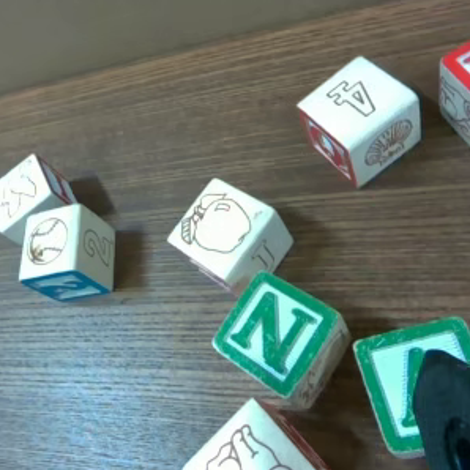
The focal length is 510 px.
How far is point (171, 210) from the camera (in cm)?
23.0
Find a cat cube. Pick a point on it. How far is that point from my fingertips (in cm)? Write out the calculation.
Where the fingertips would meet: pixel (167, 374), depth ≈ 9.5 cm
Cat cube: pixel (67, 264), depth ≈ 20.2 cm
Ahead = object depth − fingertip depth = 20.2 − 9.5 = 10.7 cm
Right of the fingertips ≈ -4.0 cm
Down from the fingertips ≈ -0.4 cm
Total distance = √(ahead² + right² + down²) = √(10.7² + (-4.0)² + (-0.4)²) = 11.4 cm
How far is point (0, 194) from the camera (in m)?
0.237
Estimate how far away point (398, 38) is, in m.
0.223
